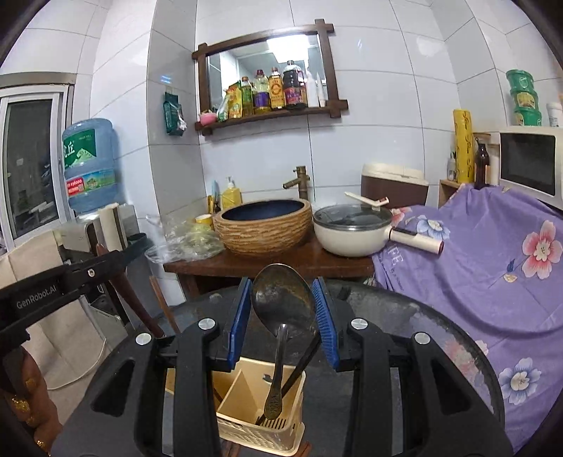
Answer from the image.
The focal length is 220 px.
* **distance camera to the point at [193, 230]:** 863 millimeters.
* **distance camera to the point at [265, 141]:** 1020 millimeters.
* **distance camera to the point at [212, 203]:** 1090 millimeters.
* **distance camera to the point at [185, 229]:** 845 millimeters.
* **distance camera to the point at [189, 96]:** 931 millimeters.
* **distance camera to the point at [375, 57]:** 766 millimeters.
